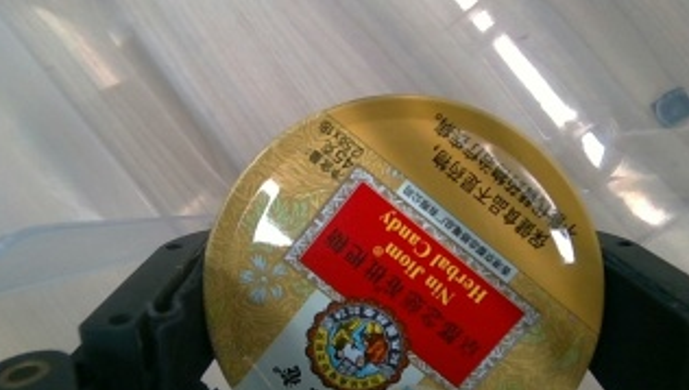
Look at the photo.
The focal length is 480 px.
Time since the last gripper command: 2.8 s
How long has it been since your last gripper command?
It has been 2.8 seconds since my last gripper command.
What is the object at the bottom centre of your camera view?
It is a round tin of Nin Jiom Herbal Candy.
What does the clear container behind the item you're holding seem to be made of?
Transparent plastic
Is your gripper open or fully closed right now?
My gripper is open, with its fingers spread apart on either side of an object.
Of the two, the surface at (x=341, y=386) and the box near (x=162, y=92), which one is farther back?
box near (x=162, y=92)
Kindly provide the distance between the box near (x=162, y=92) and the surface at (x=14, y=125). Answer in cm. Digits only.
5.2
